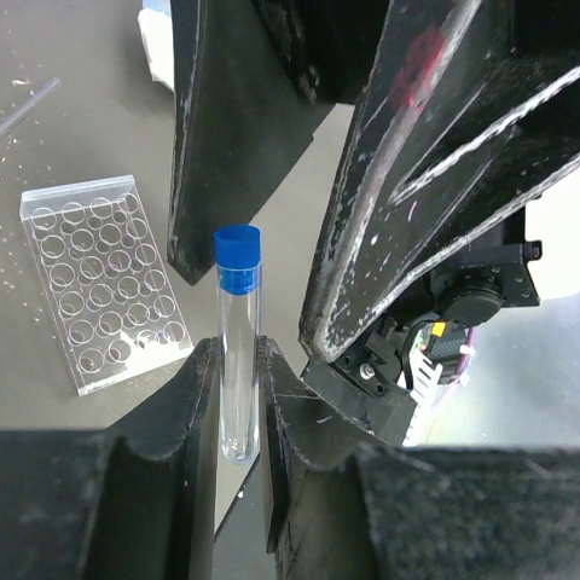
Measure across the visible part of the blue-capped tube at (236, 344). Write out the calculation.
Real span ≈ 1.1 cm
Edges: (220, 344), (256, 344)
Span in the image = 256 − 220 = 36 px
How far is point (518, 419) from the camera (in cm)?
49.0
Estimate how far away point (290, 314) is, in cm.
40.0
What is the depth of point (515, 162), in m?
0.111
